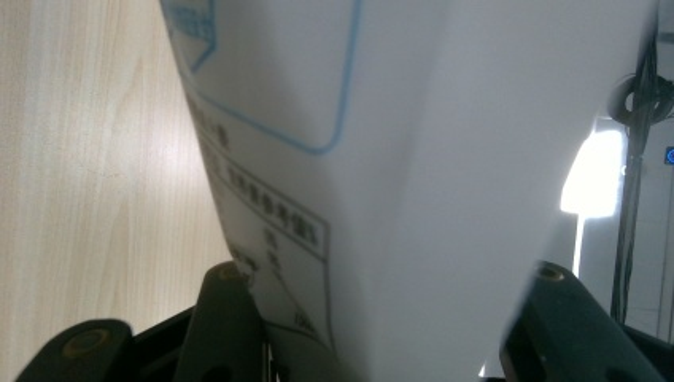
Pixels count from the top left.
**What depth would a depth sensor at the camera report for the spot at [177, 169] (centimetres)?**
25

**Say the depth of the spot at [75, 150]. Report lengths in centimetres.**
16

**Let me know the depth of the spot at [86, 185]. Report lengths in centimetres.**
17

**Estimate the depth separation of the spot at [118, 118] relative to the spot at [37, 209]. Report lengths in centimetres.**
4

**Is it the case that the spot at [24, 225] is closer to the camera than the spot at [92, 137]? Return a boolean.**
True

**Could you work out the distance between the spot at [75, 150] and the spot at [24, 225] (centimetres)?**
4

